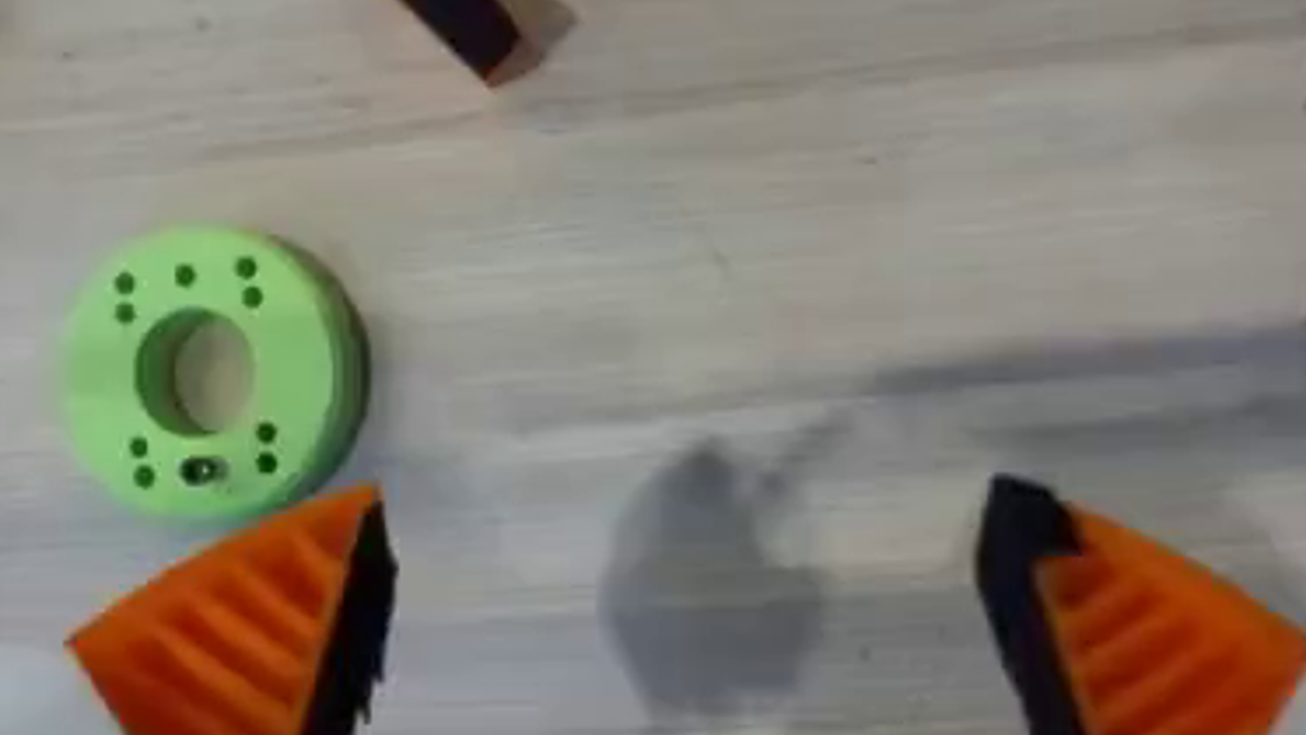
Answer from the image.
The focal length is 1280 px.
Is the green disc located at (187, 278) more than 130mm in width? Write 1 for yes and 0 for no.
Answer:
0
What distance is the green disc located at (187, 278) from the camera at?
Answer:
Approx. 38.0cm.
